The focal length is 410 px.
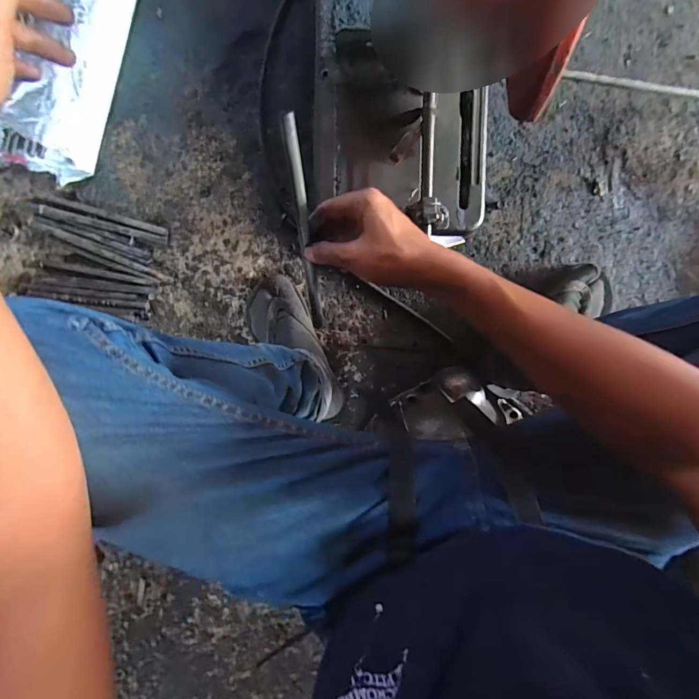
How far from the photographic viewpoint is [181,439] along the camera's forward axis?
1.015ft

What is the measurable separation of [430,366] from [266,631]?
573 mm

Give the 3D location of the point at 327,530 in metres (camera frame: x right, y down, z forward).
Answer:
(-0.020, 0.160, 0.365)

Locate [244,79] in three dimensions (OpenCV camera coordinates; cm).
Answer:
(-17.2, -44.2, 67.4)

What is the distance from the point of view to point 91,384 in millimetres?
283

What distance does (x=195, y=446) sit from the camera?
12.35 inches

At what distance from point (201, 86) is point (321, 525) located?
0.708 metres

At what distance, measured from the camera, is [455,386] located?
646mm

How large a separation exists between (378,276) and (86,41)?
634 mm

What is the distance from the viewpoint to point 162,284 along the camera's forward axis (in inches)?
27.72

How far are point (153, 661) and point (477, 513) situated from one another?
77.1cm

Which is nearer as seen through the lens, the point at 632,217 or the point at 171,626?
the point at 632,217

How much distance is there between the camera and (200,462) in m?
0.316

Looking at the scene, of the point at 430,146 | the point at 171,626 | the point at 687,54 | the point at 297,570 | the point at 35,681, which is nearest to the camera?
the point at 35,681

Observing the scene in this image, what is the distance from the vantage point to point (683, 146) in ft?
2.193

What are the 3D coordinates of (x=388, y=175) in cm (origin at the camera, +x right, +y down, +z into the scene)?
(5.9, -26.2, 62.0)

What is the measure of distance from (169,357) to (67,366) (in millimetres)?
109

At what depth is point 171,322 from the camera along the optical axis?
2.346 feet

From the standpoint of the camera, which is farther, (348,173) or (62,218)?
(62,218)

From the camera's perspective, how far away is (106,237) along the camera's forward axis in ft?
2.258

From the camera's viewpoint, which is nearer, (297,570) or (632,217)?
(297,570)

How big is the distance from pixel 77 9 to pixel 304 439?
0.709 meters

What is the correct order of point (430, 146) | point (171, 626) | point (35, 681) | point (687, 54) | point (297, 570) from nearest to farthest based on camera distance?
point (35, 681) < point (297, 570) < point (430, 146) < point (687, 54) < point (171, 626)
